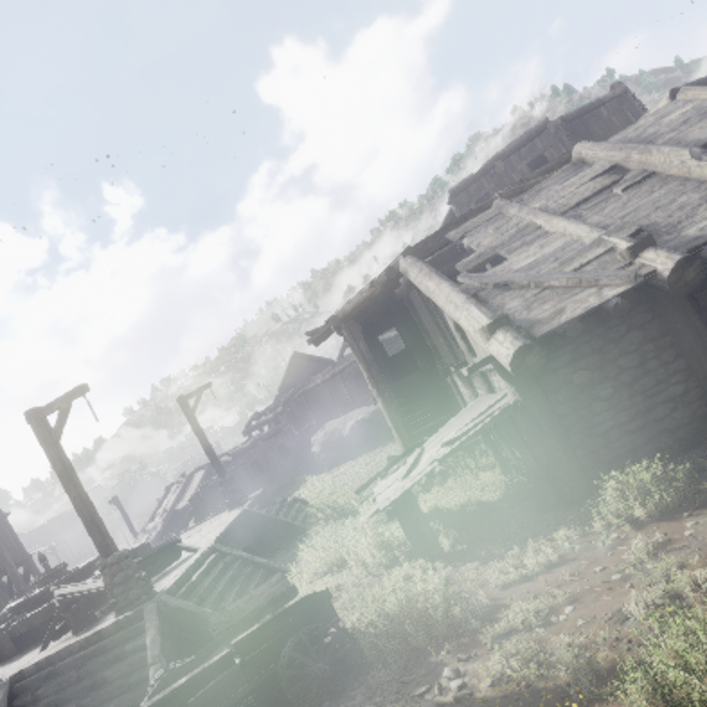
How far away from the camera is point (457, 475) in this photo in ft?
46.9

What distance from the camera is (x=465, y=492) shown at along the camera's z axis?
44.5ft

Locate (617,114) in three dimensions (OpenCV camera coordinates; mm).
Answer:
(10027, -9104, 25835)

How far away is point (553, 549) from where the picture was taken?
805cm

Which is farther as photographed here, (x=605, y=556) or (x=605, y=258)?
(x=605, y=258)

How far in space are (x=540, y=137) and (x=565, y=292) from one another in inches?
651

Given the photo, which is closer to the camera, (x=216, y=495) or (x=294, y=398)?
(x=216, y=495)

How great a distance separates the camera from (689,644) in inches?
183

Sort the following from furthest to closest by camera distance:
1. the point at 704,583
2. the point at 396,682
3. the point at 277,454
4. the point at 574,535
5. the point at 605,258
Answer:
the point at 277,454
the point at 605,258
the point at 574,535
the point at 396,682
the point at 704,583

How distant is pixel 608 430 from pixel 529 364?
1.92 metres

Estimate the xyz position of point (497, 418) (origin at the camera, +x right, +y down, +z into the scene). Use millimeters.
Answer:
(2360, 1181, 10234)

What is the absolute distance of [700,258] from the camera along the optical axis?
9883mm

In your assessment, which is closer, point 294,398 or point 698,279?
point 698,279

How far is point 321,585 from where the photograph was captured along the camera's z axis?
11.4 meters

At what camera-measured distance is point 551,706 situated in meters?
5.22

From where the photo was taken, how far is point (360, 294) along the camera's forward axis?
15559 millimetres

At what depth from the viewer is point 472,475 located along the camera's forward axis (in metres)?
14.0

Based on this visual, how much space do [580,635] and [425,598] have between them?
7.97 feet

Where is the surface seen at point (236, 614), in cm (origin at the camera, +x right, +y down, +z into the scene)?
(-191, 427, 876)

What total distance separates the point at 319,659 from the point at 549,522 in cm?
436

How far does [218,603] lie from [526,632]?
7023 millimetres

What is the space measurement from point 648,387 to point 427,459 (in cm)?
372

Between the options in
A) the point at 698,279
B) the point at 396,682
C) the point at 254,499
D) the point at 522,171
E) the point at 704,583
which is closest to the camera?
the point at 704,583
